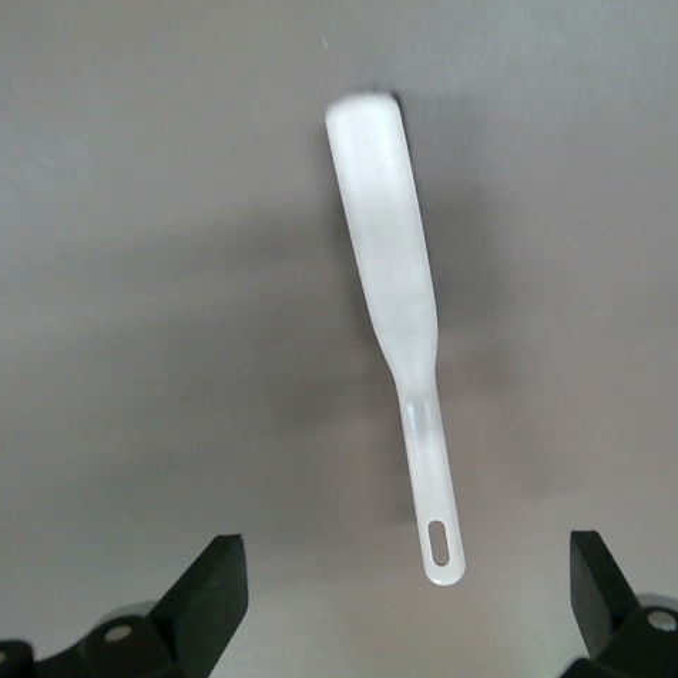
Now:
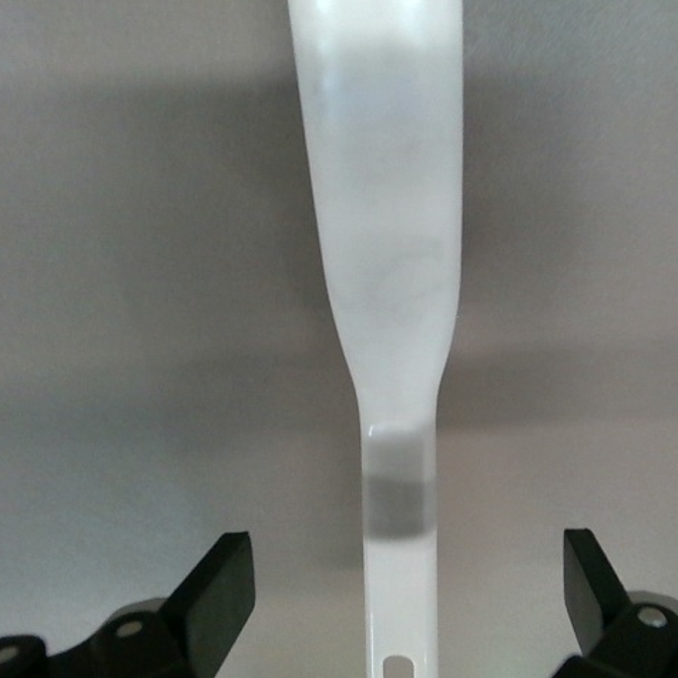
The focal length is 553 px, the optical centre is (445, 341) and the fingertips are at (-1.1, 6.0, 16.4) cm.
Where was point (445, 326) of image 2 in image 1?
[432, 334]
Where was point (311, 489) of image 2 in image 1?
[374, 465]
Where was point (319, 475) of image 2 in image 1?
[378, 454]
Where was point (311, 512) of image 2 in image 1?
[376, 482]
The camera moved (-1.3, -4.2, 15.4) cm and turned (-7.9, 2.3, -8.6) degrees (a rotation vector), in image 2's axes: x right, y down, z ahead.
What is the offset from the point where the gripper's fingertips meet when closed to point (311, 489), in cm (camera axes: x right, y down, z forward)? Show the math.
In image 1: (374, 465)
Lens distortion: small
Corrected for the turn = (374, 465) rotated by (7.9, -2.3, 8.6) degrees = (341, 374)
Disparity in y = 374 - 489 = -115 px
Pixels from centre = 374 - 341 = 33 px
Depth = (focal length * move down - pixels from centre * move ahead) / disparity = (553 * (-4.2) - 33 * 15.4) / (-115) = (-2322.6 - 508.2) / (-115) = -2830.8 / (-115) = 24.6 cm
Right of the camera = (x - centre x) * depth / focal length = (311 - 445) * 24.6 / 553 = -6.0 cm
Down from the camera = (y - centre y) * depth / focal length = (489 - 341) * 24.6 / 553 = 6.6 cm
From the fingertips = (right, down, depth) - fingertips = (-6.0, 6.6, 24.6) - (-1.1, 6.0, 16.4) = (-4.9, 0.6, 8.2) cm
Between the fingers? no
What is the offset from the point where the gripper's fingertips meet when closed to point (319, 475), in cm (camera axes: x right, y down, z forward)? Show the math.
In image 1: (378, 454)
Lens distortion: small
Corrected for the turn = (378, 454) rotated by (7.9, -2.3, 8.6) degrees = (346, 364)
Disparity in y = 364 - 475 = -111 px
Pixels from centre = 364 - 341 = 23 px
Depth = (focal length * move down - pixels from centre * move ahead) / disparity = (553 * (-4.2) - 23 * 15.4) / (-111) = (-2322.6 - 354.2) / (-111) = -2676.8 / (-111) = 24.1 cm
Right of the camera = (x - centre x) * depth / focal length = (319 - 445) * 24.1 / 553 = -5.5 cm
Down from the camera = (y - centre y) * depth / focal length = (475 - 341) * 24.1 / 553 = 5.8 cm
From the fingertips = (right, down, depth) - fingertips = (-5.5, 5.8, 24.1) - (-1.1, 6.0, 16.4) = (-4.4, -0.2, 7.7) cm
Between the fingers? no
